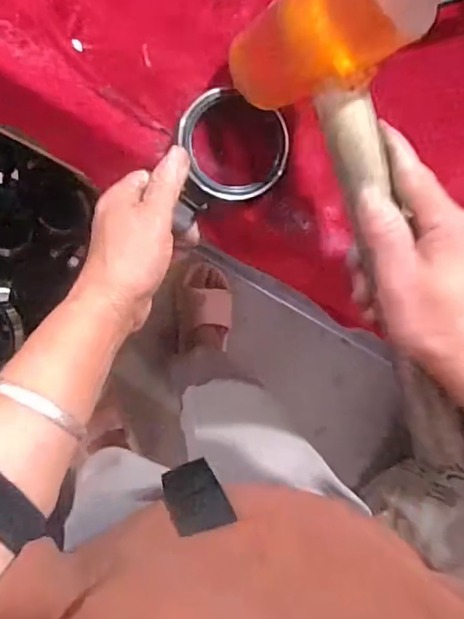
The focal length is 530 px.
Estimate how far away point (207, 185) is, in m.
0.33
